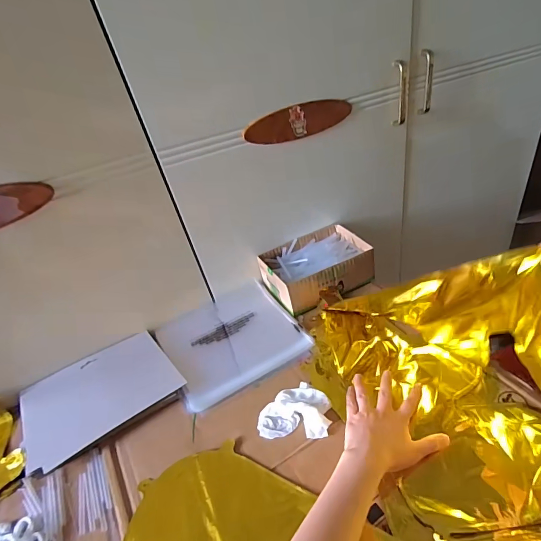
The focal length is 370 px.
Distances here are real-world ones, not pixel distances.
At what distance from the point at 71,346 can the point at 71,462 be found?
1.052ft

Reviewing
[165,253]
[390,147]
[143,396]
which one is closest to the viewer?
[143,396]

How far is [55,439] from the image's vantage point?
0.59 m

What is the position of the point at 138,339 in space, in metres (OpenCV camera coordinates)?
(-0.223, 0.127, 0.692)

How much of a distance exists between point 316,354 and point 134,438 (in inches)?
11.03

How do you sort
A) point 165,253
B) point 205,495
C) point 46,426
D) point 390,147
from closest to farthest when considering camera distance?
point 205,495 → point 46,426 → point 390,147 → point 165,253

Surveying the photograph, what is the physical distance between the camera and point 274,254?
2.383 feet

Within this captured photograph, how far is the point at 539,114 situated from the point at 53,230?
1.16 m

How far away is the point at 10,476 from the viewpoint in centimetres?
52.7

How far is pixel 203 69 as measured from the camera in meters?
0.68

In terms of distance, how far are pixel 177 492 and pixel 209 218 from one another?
0.43 m

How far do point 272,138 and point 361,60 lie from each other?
231mm

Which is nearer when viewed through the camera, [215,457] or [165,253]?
[215,457]

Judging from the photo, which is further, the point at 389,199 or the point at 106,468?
the point at 389,199

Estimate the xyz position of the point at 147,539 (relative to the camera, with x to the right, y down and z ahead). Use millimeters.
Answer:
(-134, 302, 411)

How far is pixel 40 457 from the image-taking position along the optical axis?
1.867 ft

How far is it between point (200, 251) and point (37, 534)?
436mm

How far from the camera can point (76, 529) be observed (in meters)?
0.44

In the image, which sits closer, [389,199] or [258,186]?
[258,186]

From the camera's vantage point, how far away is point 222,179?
0.68 m

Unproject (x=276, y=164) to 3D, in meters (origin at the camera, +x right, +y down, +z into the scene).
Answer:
(0.020, -0.186, 0.705)

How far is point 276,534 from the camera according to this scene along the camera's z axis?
0.38 metres

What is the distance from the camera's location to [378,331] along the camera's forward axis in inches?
23.41
